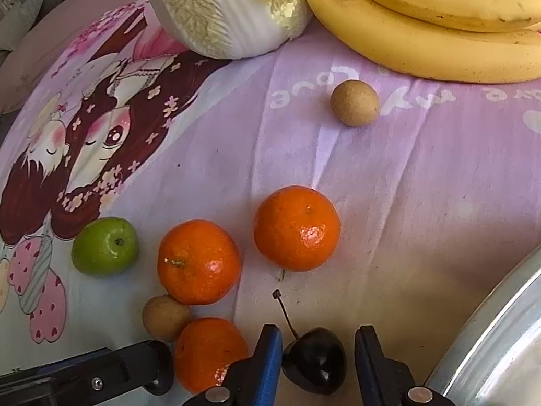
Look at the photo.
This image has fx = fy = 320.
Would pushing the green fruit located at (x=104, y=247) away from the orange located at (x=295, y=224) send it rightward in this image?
No

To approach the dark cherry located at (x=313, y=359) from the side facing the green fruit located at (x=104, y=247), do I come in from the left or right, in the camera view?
Left

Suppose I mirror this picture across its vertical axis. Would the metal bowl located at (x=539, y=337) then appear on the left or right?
Left

